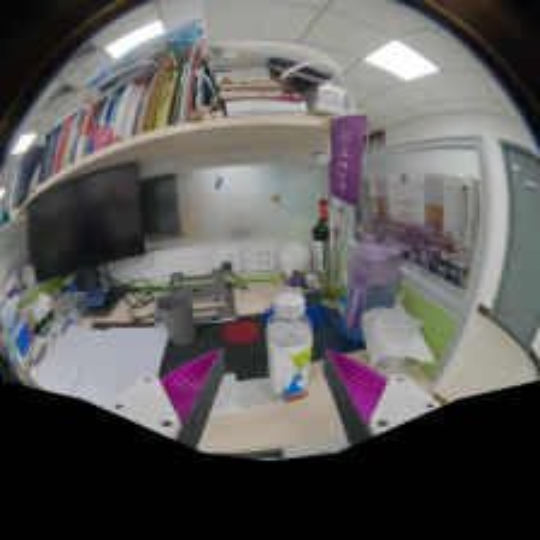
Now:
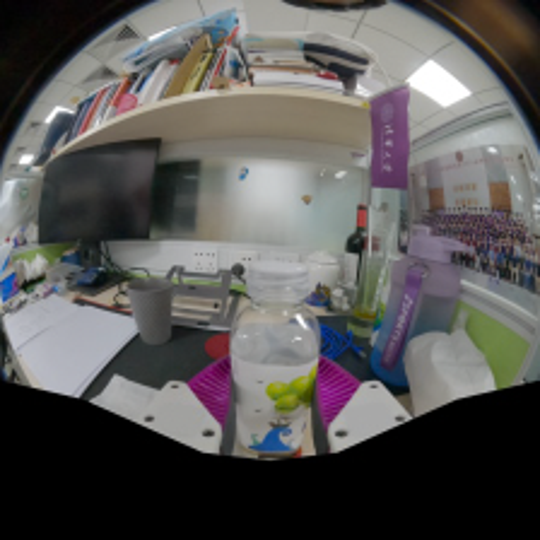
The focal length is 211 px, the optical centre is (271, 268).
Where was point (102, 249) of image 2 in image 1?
[101, 271]
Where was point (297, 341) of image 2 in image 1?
[301, 332]
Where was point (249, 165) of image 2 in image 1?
[223, 174]
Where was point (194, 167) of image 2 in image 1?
[171, 181]
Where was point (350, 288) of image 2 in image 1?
[320, 270]
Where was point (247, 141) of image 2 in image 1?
[218, 152]
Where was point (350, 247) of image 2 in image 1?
[316, 235]
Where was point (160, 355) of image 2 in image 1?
[195, 351]
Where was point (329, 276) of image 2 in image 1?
[301, 263]
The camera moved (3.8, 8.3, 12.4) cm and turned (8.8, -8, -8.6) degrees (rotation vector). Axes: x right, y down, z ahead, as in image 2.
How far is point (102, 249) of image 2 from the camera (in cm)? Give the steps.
Same point in image 1: (101, 271)
Lens distortion: too large to triangulate
Depth ≈ 57.6 cm
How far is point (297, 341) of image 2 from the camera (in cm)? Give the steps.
Same point in image 1: (301, 332)
Lens distortion: small
With the camera's turn undone = (301, 332) rotated by (-8.8, 8, 8.6) degrees = (321, 378)
Parallax in y = 378 - 341 = 37 px
Pixels from centre = 378 - 268 = 110 px
Depth = (focal length · move down - pixels from centre · move ahead) / parallax = (211 · 8.3 - 110 · 12.4) / 37 = (1751.3 - 1364) / 37 = 387.3 / 37 = 10.5 cm
